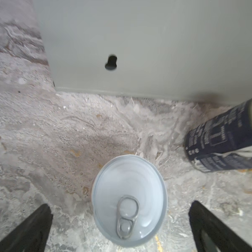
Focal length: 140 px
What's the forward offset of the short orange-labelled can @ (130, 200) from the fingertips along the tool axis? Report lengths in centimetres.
3.0 centimetres
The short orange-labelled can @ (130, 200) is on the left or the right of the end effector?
right
